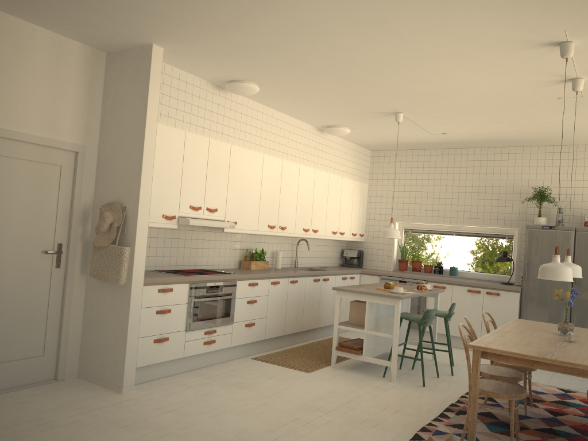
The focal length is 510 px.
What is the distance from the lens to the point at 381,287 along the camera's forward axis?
5.72 meters

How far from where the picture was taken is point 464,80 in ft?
15.1

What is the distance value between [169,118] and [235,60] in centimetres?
85

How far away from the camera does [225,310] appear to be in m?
5.25

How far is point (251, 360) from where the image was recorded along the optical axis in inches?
218

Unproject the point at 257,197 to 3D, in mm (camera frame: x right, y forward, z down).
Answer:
(-429, 5993, -223)

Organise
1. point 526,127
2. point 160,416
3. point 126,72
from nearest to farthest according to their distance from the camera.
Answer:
point 160,416 < point 126,72 < point 526,127

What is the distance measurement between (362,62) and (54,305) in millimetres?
3322

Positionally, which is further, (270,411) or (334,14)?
(270,411)

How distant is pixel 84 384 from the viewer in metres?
4.31

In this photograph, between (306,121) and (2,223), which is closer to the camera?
(2,223)

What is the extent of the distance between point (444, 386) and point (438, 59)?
3.14m

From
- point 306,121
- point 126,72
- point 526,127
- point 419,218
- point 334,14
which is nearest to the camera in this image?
point 334,14

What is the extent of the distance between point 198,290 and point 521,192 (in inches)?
192

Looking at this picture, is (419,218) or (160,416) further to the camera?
(419,218)

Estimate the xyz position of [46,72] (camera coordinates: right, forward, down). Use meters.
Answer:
(-2.01, 4.13, -1.17)

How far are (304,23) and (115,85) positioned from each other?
6.15ft

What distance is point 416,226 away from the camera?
818cm

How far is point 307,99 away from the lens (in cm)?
561

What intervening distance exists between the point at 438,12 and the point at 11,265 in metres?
3.65

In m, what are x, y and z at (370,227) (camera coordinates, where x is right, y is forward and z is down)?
(1.26, 8.46, 0.18)

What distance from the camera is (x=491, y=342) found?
11.6 ft

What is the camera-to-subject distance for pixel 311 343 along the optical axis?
6.63 metres
